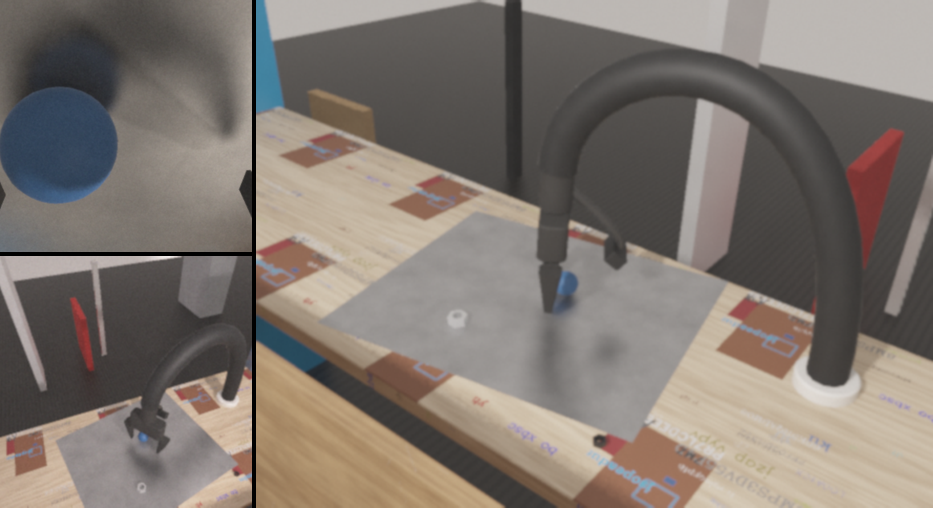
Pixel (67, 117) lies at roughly 7.6 centimetres from the camera.
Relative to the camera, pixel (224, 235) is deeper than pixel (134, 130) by 5.7 centimetres.
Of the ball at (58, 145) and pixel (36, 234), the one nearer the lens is the ball at (58, 145).
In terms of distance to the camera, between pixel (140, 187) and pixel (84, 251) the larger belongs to pixel (84, 251).
